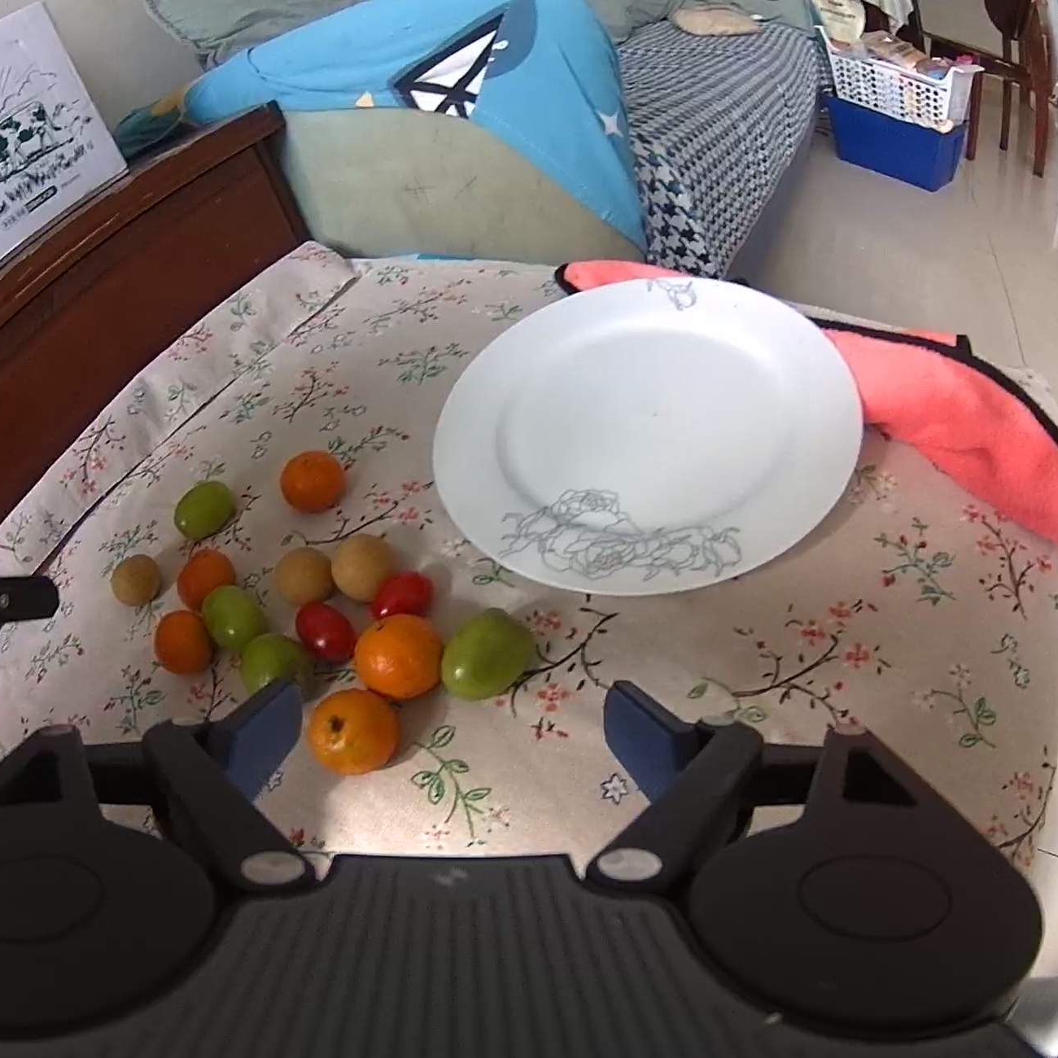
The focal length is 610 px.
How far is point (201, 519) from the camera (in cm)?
31.0
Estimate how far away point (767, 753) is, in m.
0.08
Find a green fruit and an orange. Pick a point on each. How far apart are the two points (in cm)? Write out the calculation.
Green fruit: at (491, 648), depth ≈ 20.4 cm
Orange: at (397, 652), depth ≈ 20.8 cm
Difference in the image plane ≈ 3.2 cm
Depth difference = 20.8 - 20.4 = 0.4 cm
Distance = sqrt(difference in the image plane^2 + depth difference^2) = sqrt(3.2^2 + 0.4^2) = 3.2 cm
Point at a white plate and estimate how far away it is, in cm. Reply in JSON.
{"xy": [650, 435], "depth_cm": 26.4}
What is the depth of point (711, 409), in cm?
25.7
